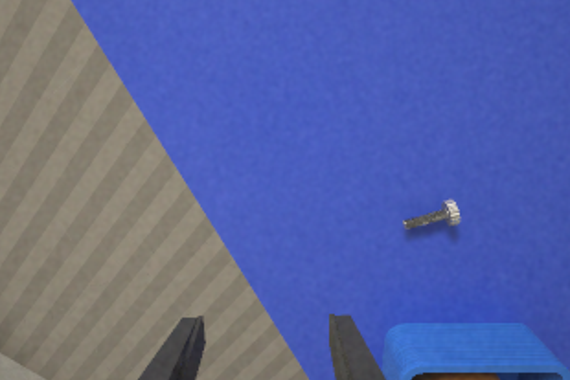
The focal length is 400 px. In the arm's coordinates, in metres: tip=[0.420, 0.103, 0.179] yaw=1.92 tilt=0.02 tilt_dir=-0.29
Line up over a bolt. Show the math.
Bolt: pixel (442, 213)
Where the gripper would land: (276, 194)
Error right in the picture ≈ 0.090 m
Error up in the picture ≈ -0.009 m
Picture right, in the arm's axes = (cos(yaw), sin(yaw)) = (cos(1.92), sin(1.92)) = (-0.342, 0.940)
Picture up, in the arm's axes = (-sin(yaw), cos(yaw)) = (-0.940, -0.342)
Move = error right · picture right + error up · picture up = 0.090 · (-0.342, 0.940) + (-0.009) · (-0.940, -0.342) = (-0.022, 0.088) m
Target = tip + move = (0.420, 0.103) + (-0.022, 0.088) = (0.398, 0.191) m
Length of the move = √((-0.022)² + 0.088²) = 0.091 m
Lined up already (within 0.02 m)? 0.091 ≥ 0.02, so no
